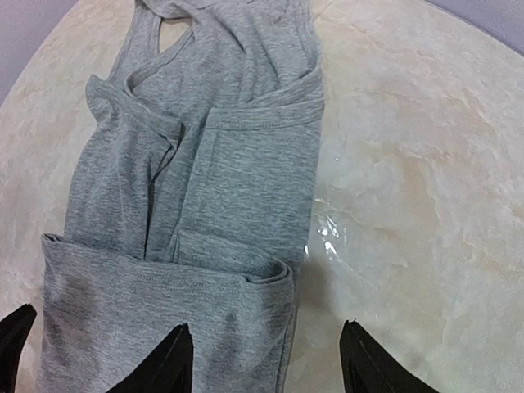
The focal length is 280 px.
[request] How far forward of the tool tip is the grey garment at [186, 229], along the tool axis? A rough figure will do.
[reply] 10 centimeters.
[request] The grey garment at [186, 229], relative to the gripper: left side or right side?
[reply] Left.
